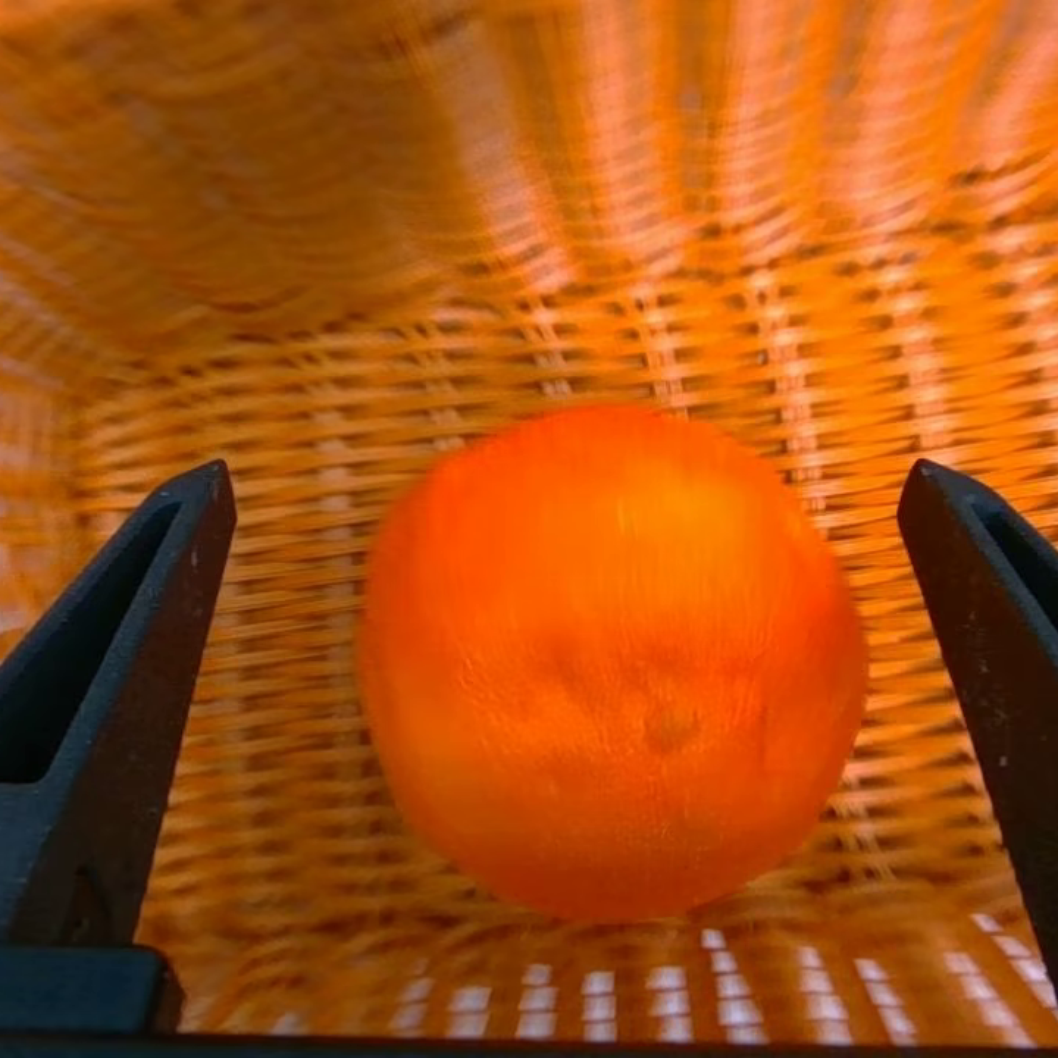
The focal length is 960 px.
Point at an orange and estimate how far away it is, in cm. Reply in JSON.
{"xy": [613, 644], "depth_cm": 12.5}
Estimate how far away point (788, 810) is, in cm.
13.0
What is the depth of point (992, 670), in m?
0.11
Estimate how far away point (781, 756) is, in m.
0.13
